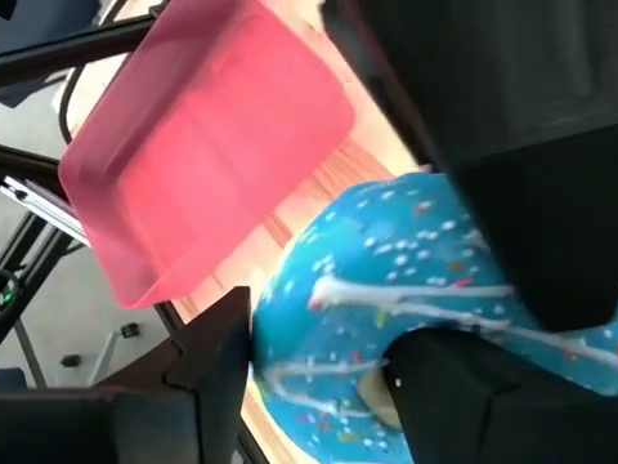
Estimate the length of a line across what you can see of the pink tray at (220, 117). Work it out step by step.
True size ≈ 26.0 cm
Edge pixels: (90, 238), (293, 35)
Size in the image = √((293 − 90)² + (238 − 35)²) = 287 px
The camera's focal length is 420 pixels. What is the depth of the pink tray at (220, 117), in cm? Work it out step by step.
Depth = focal length × true size / size in the image = 420 × 26.0 / 287 = 38.0 cm
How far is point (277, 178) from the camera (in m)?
0.346
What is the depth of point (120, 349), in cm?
164.3
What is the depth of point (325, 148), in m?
0.335
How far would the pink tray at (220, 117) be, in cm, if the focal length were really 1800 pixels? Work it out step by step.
Depth = focal length × true size / size in the image = 1800 × 26.0 / 287 = 163.1 cm
